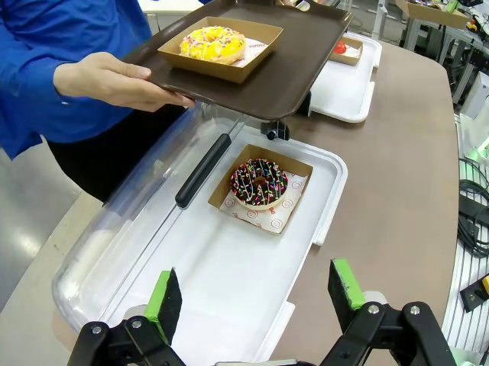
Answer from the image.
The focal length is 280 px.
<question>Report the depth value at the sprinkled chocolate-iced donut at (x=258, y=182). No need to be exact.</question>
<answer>0.45m or so.</answer>
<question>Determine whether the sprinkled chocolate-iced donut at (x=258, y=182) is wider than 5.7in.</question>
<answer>No</answer>
